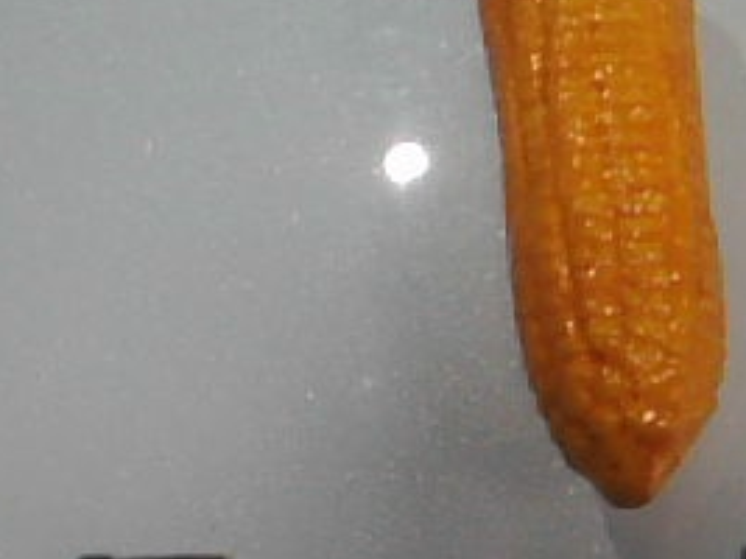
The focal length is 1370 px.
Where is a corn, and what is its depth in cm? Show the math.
Position in the image: (588, 20)
Edge pixels: (507, 190), (704, 167)
Size in the image = √((704 - 507)² + (190 - 167)²) = 198 px
True size ≈ 3.7 cm
Depth = focal length × true size / size in the image = 1370 × 3.7 / 198 = 25.6 cm
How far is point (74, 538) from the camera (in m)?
0.29
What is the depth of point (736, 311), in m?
0.28
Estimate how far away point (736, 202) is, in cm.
28.8
